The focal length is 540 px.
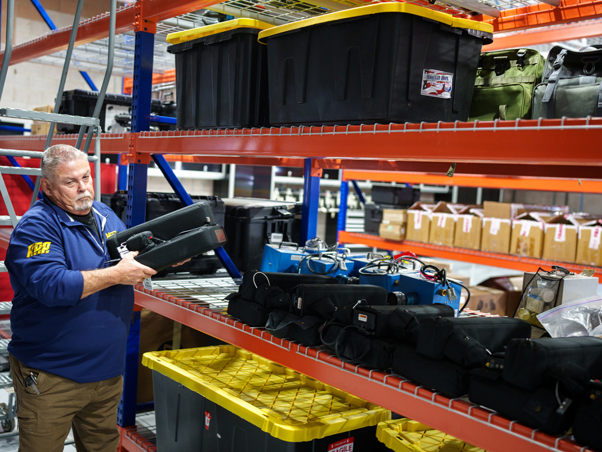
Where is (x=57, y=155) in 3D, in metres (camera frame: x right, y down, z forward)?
(-0.99, -0.29, 2.22)

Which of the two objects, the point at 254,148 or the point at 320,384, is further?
the point at 320,384

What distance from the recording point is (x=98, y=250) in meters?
2.32

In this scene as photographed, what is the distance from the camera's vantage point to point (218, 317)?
2294 mm

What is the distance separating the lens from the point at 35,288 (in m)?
2.04

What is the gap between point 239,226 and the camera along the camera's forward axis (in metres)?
3.37

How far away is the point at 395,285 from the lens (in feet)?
7.73

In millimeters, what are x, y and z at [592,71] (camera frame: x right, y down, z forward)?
(926, -488, 1711)

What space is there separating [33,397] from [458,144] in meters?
1.91

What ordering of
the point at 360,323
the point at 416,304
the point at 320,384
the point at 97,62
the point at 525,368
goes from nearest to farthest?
the point at 525,368, the point at 360,323, the point at 416,304, the point at 320,384, the point at 97,62

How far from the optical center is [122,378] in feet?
8.29

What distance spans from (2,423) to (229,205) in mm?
2082

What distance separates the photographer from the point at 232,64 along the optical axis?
95.7 inches

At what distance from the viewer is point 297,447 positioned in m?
2.06

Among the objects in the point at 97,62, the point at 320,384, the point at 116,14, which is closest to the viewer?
the point at 320,384

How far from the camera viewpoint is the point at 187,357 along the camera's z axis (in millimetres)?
2919

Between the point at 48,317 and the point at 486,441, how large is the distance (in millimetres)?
1703

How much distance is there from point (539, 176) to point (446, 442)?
139 cm

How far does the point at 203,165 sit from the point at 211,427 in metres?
6.22

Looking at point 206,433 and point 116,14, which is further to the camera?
point 116,14

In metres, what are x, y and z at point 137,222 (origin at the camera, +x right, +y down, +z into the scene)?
(-0.91, -0.02, 3.00)

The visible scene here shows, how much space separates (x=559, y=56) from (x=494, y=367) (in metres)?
1.08

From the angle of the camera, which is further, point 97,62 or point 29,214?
point 97,62
